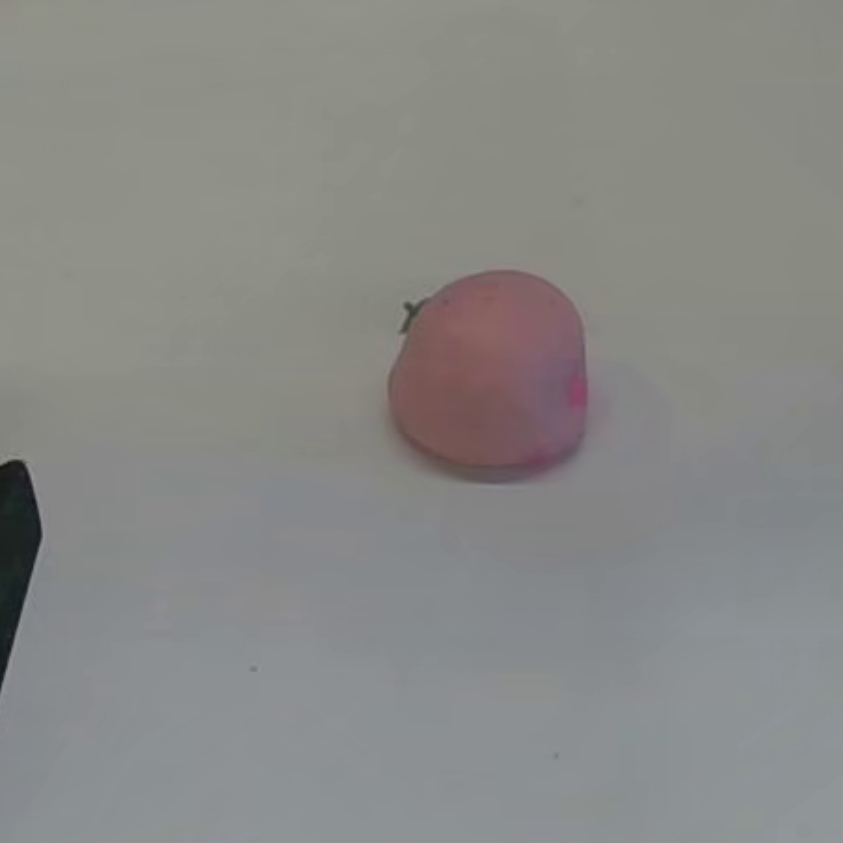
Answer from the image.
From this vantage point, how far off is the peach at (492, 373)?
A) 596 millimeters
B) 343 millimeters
B) 343 millimeters
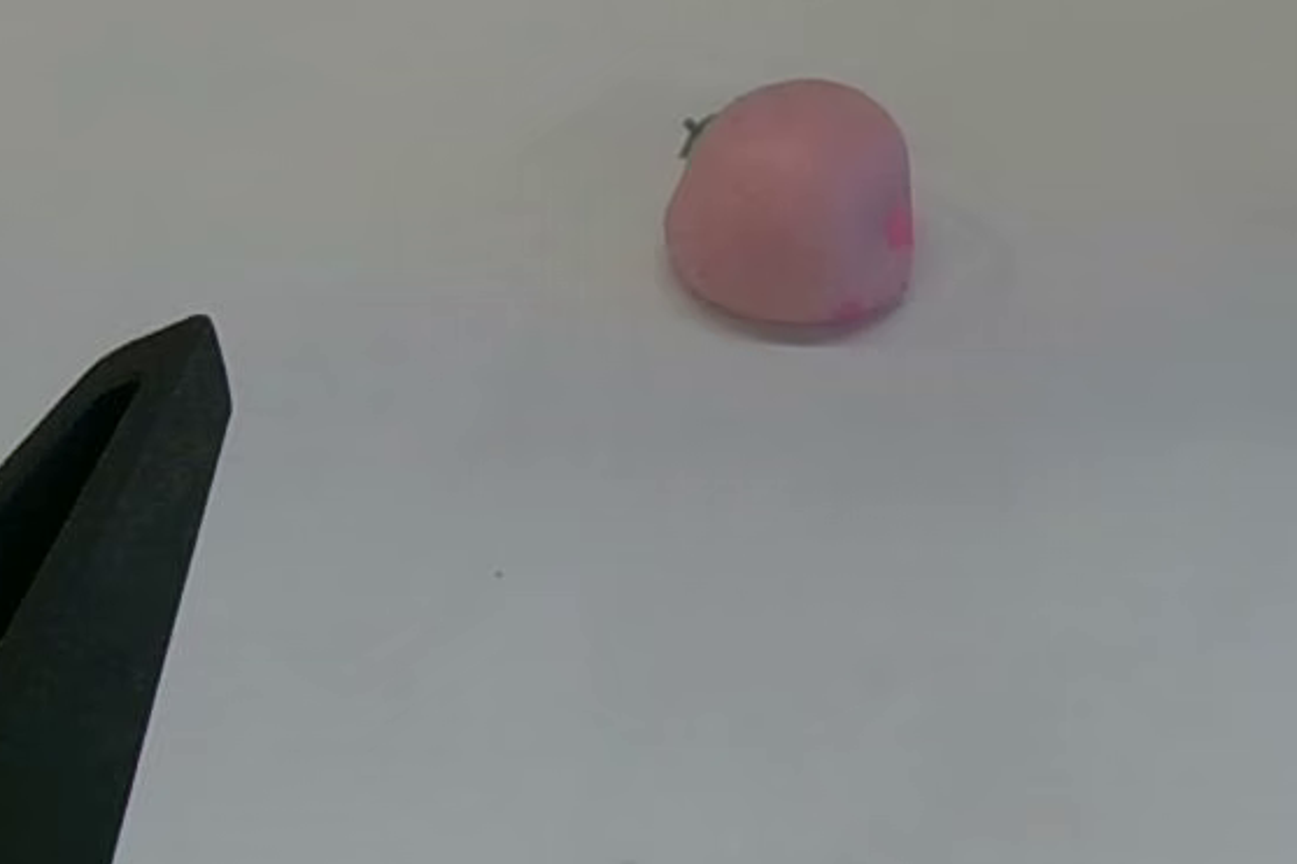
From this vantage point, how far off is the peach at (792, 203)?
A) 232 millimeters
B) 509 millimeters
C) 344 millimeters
C) 344 millimeters
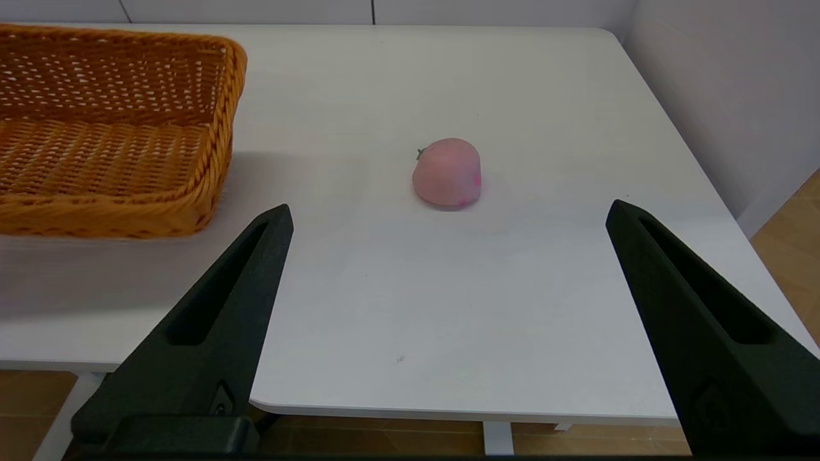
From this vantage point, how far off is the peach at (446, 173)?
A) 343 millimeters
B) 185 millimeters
A) 343 millimeters
